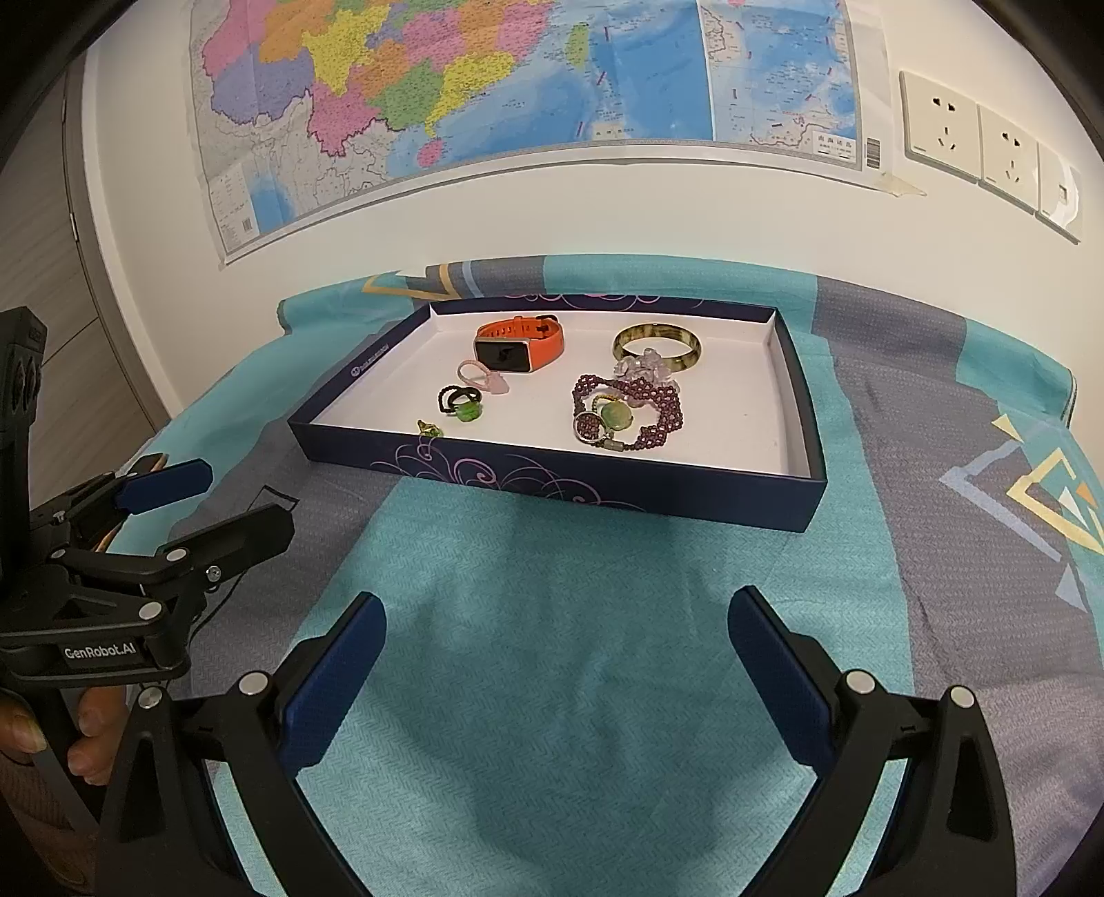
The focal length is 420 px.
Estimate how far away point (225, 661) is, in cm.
14.2
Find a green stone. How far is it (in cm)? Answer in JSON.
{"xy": [615, 415], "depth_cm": 22.3}
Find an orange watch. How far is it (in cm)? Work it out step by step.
Location: (519, 343)
Edge pixels: (474, 346), (563, 342)
Size in pixels = √((563 − 474)² + (346 − 342)²) = 89 px
Actual size ≈ 6.2 cm
Distance = focal length × actual size ÷ size in pixels = 420 × 6.2 ÷ 89 = 29.3 cm
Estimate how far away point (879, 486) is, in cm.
17.2
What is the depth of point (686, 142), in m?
0.262
